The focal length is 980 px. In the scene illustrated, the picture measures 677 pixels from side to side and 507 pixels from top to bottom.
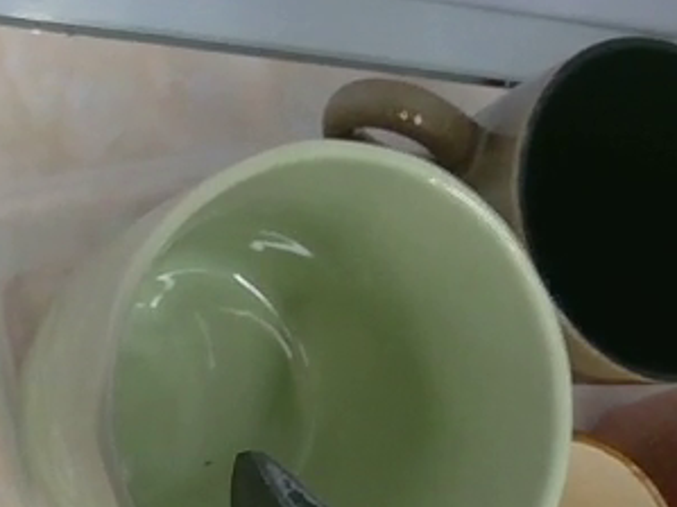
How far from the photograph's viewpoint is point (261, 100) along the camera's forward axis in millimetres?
266

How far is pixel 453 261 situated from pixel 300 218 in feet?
0.103

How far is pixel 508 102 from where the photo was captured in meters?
0.201

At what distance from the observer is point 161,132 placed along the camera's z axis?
0.252 m

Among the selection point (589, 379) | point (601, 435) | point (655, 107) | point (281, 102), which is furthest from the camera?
point (601, 435)

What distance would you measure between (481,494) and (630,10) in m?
0.199

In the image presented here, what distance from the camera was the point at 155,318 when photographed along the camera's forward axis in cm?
24.3

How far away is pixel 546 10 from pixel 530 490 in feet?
0.631

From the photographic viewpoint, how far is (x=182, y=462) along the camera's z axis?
241mm

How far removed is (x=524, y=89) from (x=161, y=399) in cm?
11.0

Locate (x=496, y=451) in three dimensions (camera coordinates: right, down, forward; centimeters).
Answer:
(2.8, 3.7, 18.9)

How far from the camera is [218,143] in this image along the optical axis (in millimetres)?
259

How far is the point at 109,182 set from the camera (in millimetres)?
243

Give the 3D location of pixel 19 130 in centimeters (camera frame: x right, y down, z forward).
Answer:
(-7.8, -3.1, 23.3)

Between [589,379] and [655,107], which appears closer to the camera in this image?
[589,379]

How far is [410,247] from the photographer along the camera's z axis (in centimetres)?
19.7

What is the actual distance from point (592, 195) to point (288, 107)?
0.270 feet

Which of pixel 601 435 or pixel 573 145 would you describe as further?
pixel 601 435

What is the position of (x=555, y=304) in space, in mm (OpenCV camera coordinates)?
(38, 10, 190)

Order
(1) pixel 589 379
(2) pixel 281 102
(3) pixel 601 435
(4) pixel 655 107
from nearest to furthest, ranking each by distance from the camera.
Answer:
(1) pixel 589 379 → (4) pixel 655 107 → (2) pixel 281 102 → (3) pixel 601 435

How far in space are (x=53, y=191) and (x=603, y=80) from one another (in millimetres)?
124

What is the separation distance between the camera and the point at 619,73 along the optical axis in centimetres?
21.4
